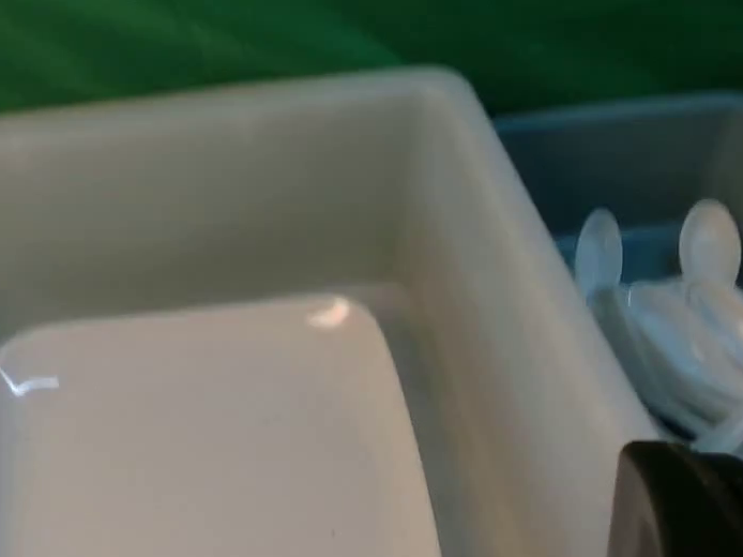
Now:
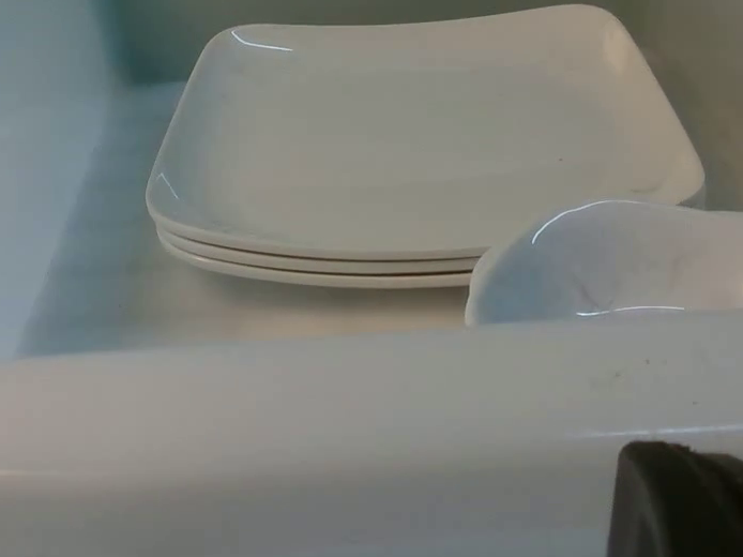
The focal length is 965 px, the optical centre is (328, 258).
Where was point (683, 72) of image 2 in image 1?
[436, 349]
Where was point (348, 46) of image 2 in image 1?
[132, 344]
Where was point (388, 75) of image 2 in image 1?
[173, 381]
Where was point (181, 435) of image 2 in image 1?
out of view
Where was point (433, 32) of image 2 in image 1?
[213, 322]
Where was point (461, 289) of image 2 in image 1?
out of view
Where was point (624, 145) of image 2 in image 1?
[384, 500]
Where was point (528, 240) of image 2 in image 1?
out of view
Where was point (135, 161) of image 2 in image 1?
out of view
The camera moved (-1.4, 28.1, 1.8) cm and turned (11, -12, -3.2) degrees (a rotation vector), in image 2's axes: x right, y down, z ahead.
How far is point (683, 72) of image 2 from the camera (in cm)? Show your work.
In image 1: (436, 349)
Lens distortion: small
Corrected for the turn = (436, 349) rotated by (-11, 12, 3.2) degrees = (647, 564)
Shift in y = 564 - 72 = 492 px
Pixels from centre = 564 - 258 = 306 px
Depth = (focal length * move down - pixels from centre * move ahead) / shift = (965 * 28.1 - 306 * 1.8) / 492 = (27116.5 - 550.8) / 492 = 26565.7 / 492 = 54.0 cm
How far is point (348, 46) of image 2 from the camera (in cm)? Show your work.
In image 1: (132, 344)
Lens distortion: small
Corrected for the turn = (132, 344) rotated by (-11, 12, 3.2) degrees = (324, 527)
Shift in y = 527 - 46 = 481 px
Pixels from centre = 527 - 258 = 269 px
Depth = (focal length * move down - pixels from centre * move ahead) / shift = (965 * 28.1 - 269 * 1.8) / 481 = (27116.5 - 484.2) / 481 = 26632.3 / 481 = 55.4 cm
